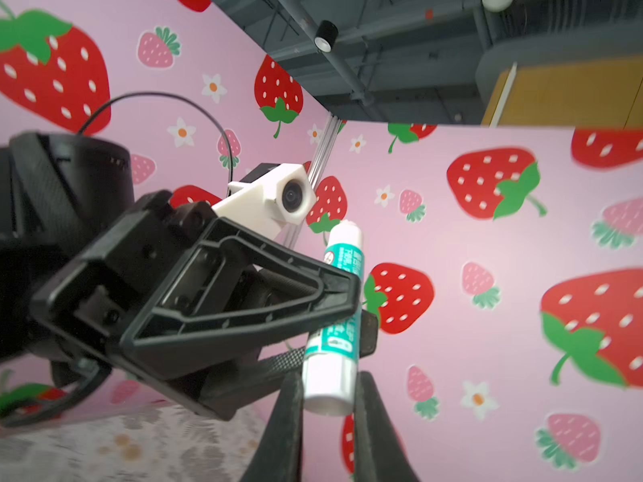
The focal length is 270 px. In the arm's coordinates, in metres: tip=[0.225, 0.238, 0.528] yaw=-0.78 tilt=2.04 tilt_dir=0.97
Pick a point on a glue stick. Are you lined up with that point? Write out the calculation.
Glue stick: at (329, 368)
Spot straight below the gripper: (328, 390)
Gap right in the picture ≈ -0.004 m
Gap up in the picture ≈ -0.012 m (measured parallel to the ground, though from here the point appears above the landing spot)
Picture right, in the arm's axes = (cos(yaw), sin(yaw)) = (cos(-0.78), sin(-0.78)) = (0.711, -0.703)
Picture up, in the arm's axes = (-sin(yaw), cos(yaw)) = (0.703, 0.711)
Move = gap right · picture right + gap up · picture up = -0.004 · (0.711, -0.703) + (-0.012) · (0.703, 0.711) = (-0.011, -0.006) m
Goal = tip + move = (0.225, 0.238) + (-0.011, -0.006) = (0.214, 0.232) m
Distance to move = √((-0.011)² + (-0.006)²) = 0.013 m
Lined up (within 0.02 m)? 0.013 < 0.02, so yes
